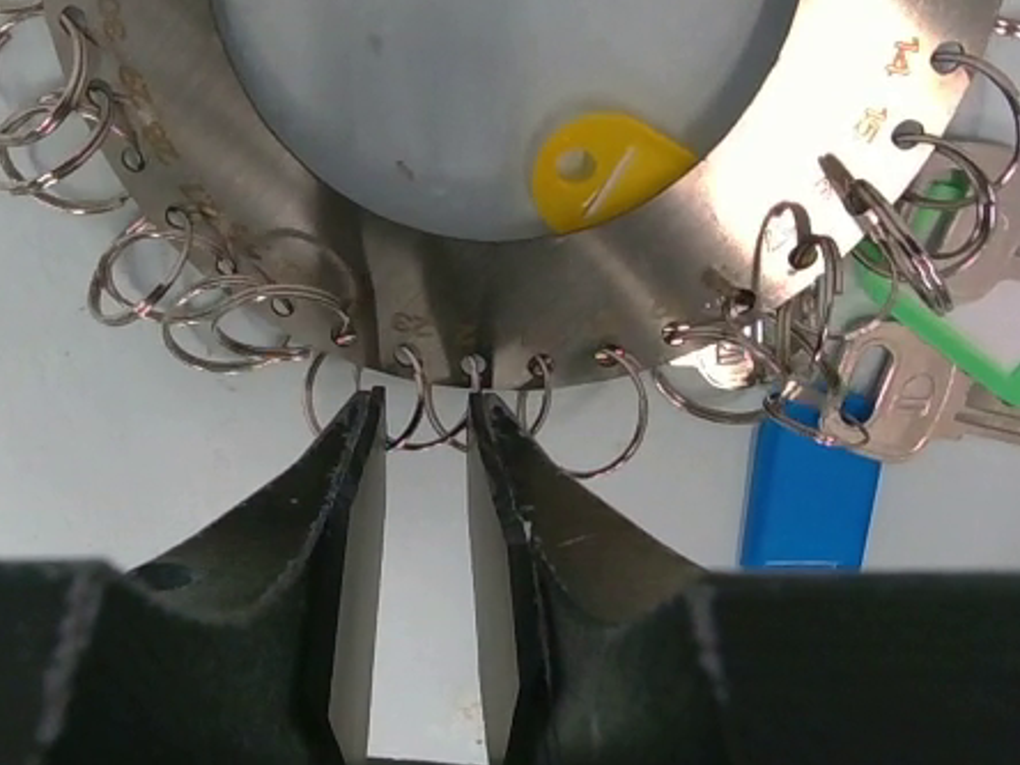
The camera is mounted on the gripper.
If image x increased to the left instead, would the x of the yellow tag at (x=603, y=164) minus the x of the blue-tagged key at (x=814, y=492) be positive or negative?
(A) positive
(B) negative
(A)
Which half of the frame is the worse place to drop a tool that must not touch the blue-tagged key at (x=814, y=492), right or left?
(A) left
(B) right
(B)
